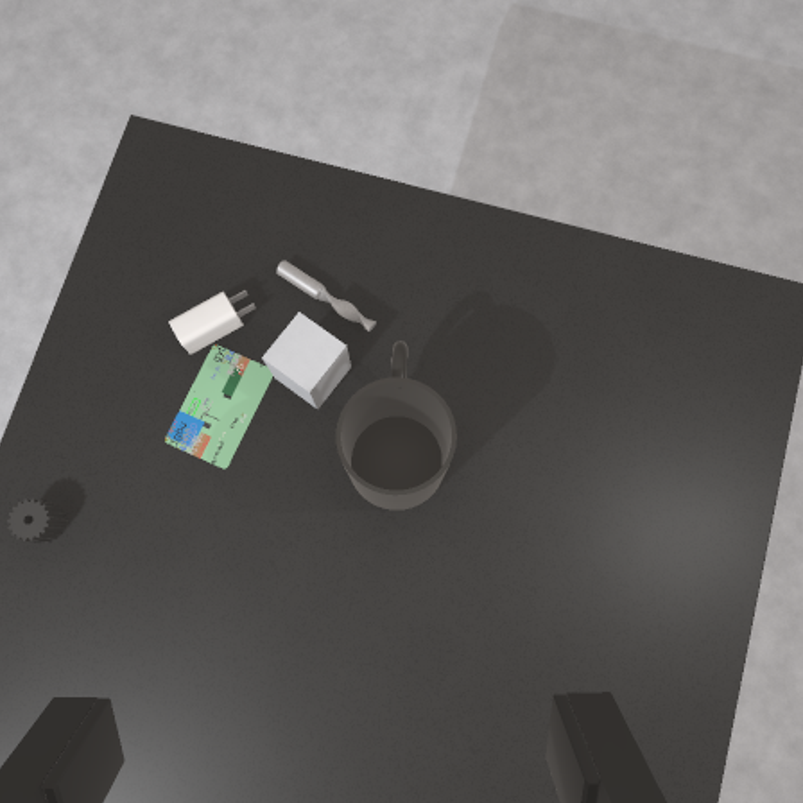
> To aim at the drill bit near 321,294, must I shift up or down in what my camera sees?
up
> Q: fingertip offset to the block near 307,361 in gripper frame?
left 1.8 inches, up 0.2 inches and forward 13.1 inches
> What would it take, sideways and vertically, for the arm to point at the plug near 208,321?
left 4.9 inches and up 1.1 inches
> Current distance from fingertips to the card near 219,405?
15.0 inches
> How far are the tips of the gripper jaws from the mug near 397,438?
13.6 inches
> what sideways move puts the gripper in line with the drill bit near 321,294?
left 1.6 inches
> Moving forward 12 inches along where it's aimed, does the hand stay short of the drill bit near 321,294? Return a boolean.
true
